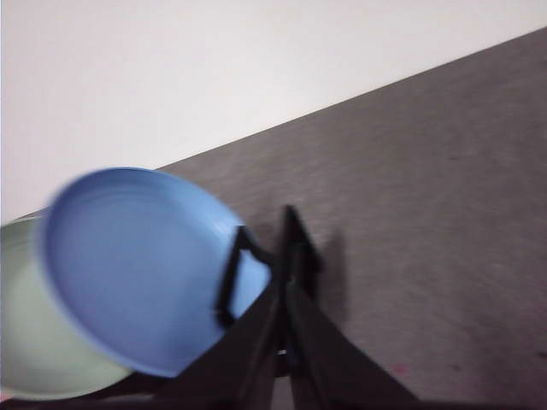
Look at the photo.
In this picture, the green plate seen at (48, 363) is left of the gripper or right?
Left.
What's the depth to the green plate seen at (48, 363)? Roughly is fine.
~13 inches.
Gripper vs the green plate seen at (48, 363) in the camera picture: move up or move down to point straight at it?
Down.
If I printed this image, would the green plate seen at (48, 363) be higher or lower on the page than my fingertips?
Lower.
